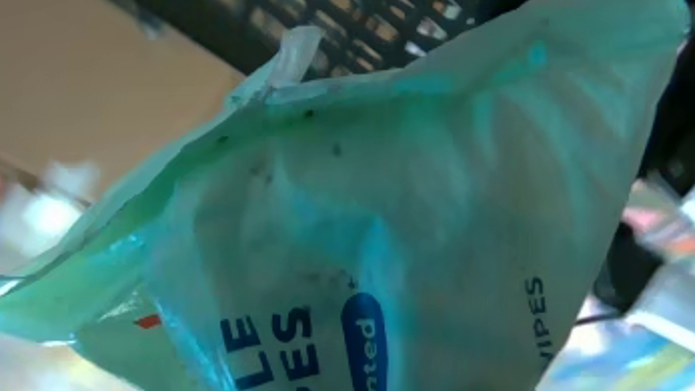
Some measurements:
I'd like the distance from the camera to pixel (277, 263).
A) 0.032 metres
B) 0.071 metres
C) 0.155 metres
B
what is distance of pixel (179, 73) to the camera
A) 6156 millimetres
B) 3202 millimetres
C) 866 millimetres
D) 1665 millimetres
C
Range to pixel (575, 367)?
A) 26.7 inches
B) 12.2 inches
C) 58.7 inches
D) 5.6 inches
C
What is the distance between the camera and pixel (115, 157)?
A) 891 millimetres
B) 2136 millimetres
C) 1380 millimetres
A
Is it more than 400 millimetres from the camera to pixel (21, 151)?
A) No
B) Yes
B
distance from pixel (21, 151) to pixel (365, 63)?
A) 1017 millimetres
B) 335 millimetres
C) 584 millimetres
C
